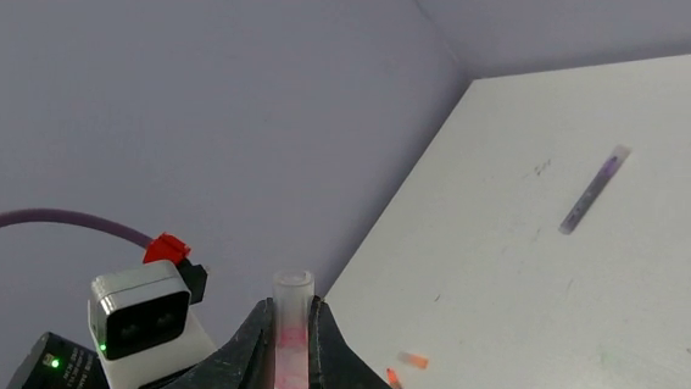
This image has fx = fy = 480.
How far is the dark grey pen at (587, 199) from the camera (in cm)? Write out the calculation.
True span ≈ 12.5 cm
Endpoints: (563, 233), (625, 146)
Apparent span = sqrt((625 - 563)^2 + (233 - 146)^2) = 107 px
Depth = focal length * true span / apparent span = 480 * 12.5 / 107 = 56.1 cm
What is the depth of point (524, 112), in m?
0.705
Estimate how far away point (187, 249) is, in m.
0.264
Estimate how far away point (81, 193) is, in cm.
63.9
